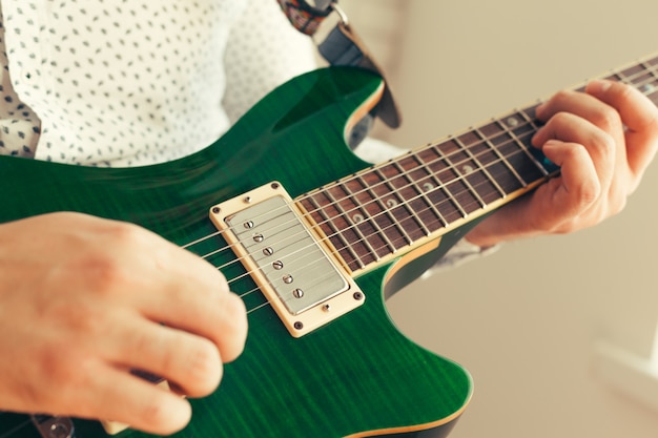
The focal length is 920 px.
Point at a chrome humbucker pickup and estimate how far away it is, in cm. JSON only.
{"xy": [287, 257], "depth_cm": 50.1}
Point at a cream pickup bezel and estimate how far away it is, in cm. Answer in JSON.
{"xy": [271, 295], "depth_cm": 48.6}
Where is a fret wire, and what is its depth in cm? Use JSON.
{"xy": [384, 208], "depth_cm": 54.0}
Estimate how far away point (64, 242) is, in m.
0.404
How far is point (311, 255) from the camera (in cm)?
50.5
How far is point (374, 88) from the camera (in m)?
0.627
